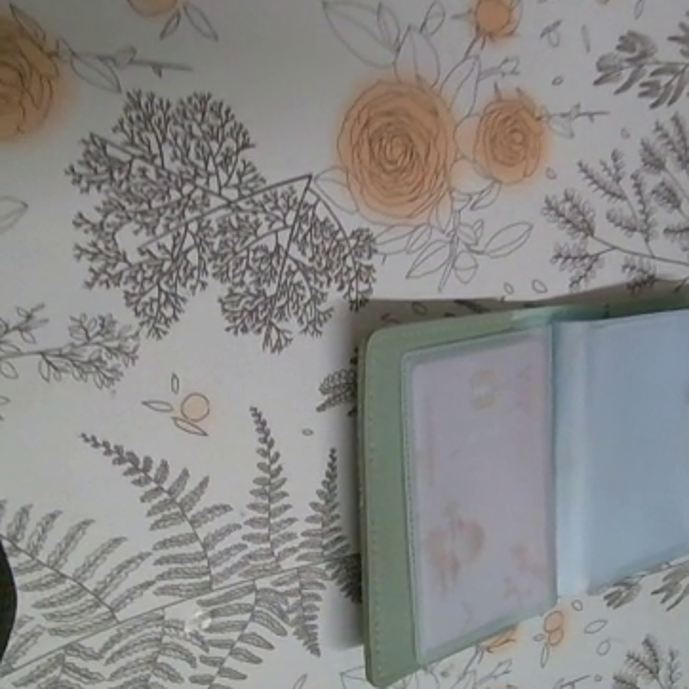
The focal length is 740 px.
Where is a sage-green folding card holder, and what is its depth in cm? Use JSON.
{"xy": [408, 636], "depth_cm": 21.8}
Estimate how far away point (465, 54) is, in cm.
22.1
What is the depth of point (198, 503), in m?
0.19
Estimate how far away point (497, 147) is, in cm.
23.0
